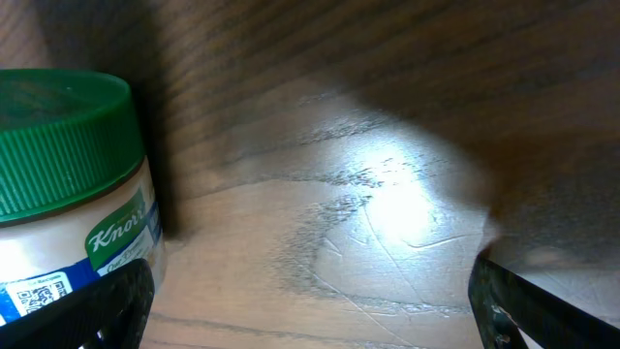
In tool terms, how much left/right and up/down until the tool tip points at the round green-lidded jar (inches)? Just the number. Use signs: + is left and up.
[2.4, 0.9]
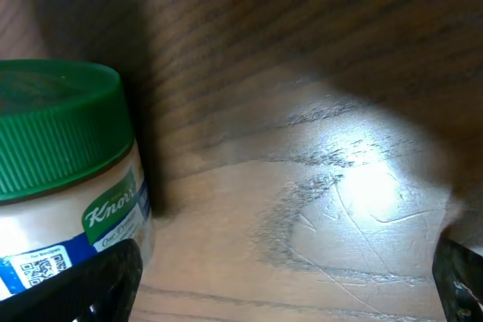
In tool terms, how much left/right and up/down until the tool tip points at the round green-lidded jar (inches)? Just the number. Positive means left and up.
[2.4, 1.0]
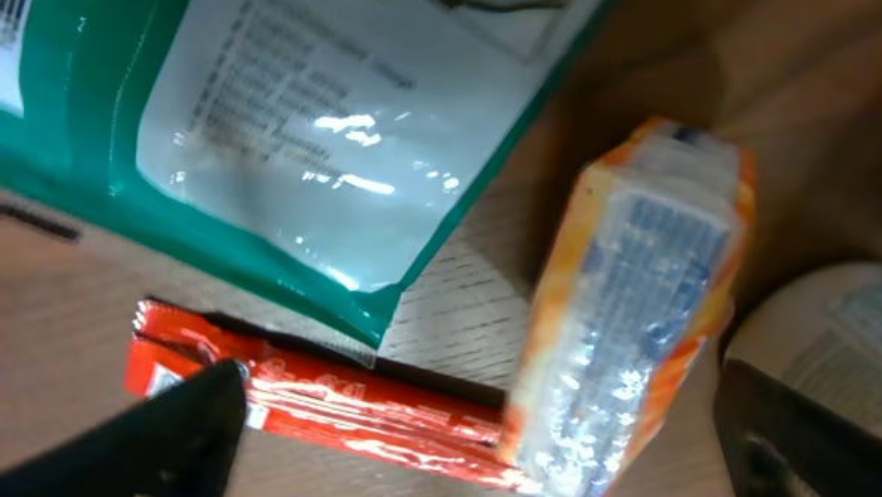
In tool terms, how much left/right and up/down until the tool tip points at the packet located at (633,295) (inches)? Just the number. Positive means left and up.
[-1.3, 0.7]
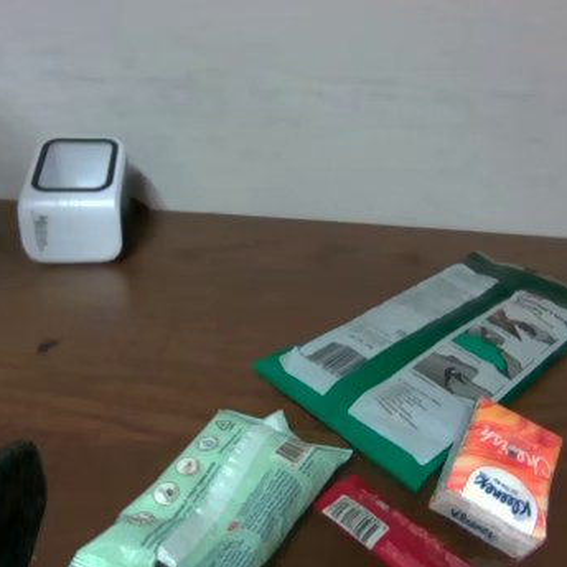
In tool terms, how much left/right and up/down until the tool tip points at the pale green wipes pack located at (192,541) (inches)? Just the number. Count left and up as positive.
[2.1, -5.2]
